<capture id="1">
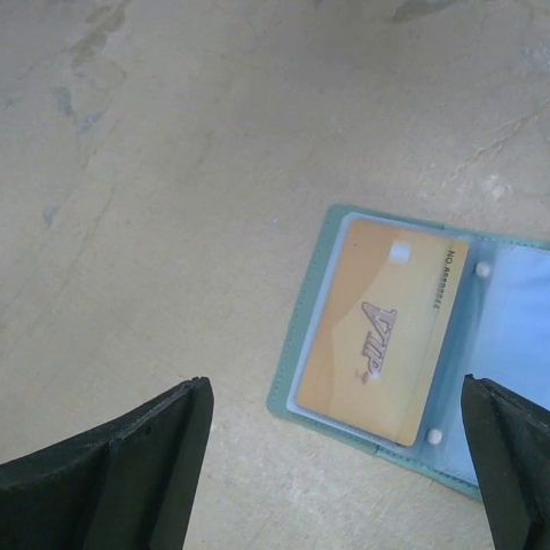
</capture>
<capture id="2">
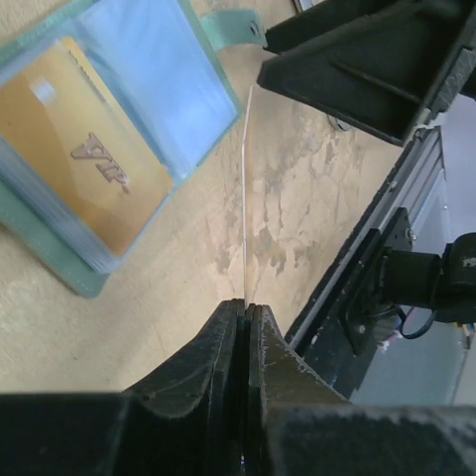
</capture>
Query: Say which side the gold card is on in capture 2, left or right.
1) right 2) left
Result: 2
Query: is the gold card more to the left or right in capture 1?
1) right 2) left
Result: 1
